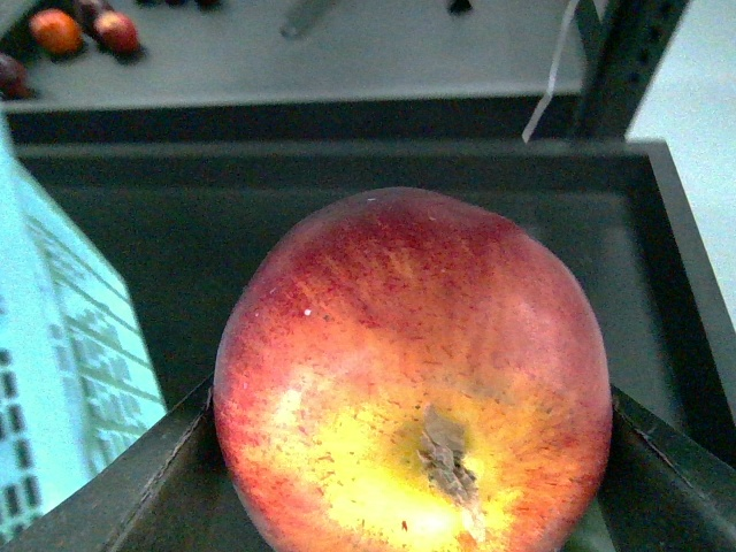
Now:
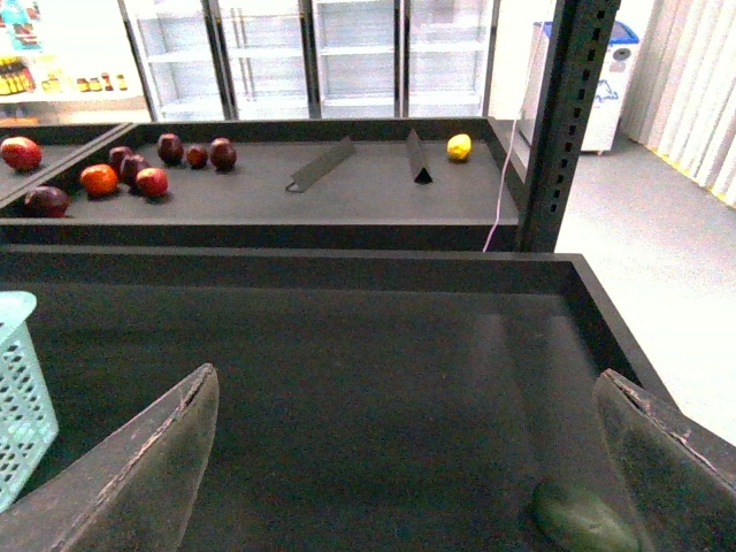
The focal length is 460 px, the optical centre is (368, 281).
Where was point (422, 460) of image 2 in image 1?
hidden
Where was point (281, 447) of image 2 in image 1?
hidden
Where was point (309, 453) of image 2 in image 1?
hidden
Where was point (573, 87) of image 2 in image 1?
out of view
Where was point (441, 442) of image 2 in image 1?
hidden
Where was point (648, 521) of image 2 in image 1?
on the gripper
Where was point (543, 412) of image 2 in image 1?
hidden
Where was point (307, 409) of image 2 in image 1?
hidden
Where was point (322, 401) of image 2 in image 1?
hidden
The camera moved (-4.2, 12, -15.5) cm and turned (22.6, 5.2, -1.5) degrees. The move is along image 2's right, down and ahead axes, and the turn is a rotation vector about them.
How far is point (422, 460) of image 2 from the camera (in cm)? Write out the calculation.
Same point in image 1: hidden, so can't triangulate
Depth ≈ 53.1 cm
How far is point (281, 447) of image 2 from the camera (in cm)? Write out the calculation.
Same point in image 1: hidden, so can't triangulate
Depth ≈ 54.9 cm
